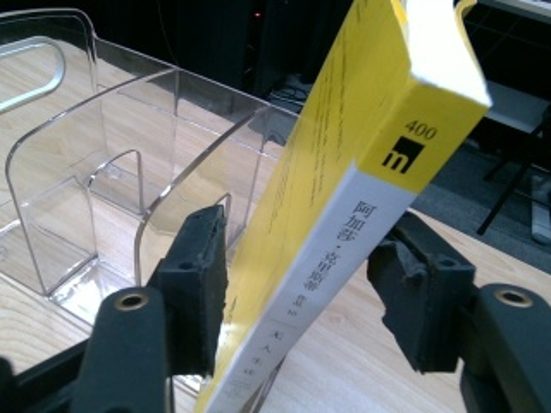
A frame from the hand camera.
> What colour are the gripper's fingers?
Black
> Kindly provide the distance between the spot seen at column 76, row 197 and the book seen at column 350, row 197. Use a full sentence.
Taking depth into account, the spot seen at column 76, row 197 and the book seen at column 350, row 197 are 21.3 centimeters apart.
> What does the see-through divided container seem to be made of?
It seems to be made of clear plastic.
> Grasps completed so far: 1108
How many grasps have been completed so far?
1108 grasps have been completed so far.
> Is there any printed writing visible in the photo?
Yes, there is
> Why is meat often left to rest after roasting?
Resting helps the meat hold on to its juices when it is cut.
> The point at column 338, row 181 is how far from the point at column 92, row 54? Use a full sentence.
Going straight from the point at column 92, row 54 to the point at column 338, row 181 covers 27.5 centimeters.
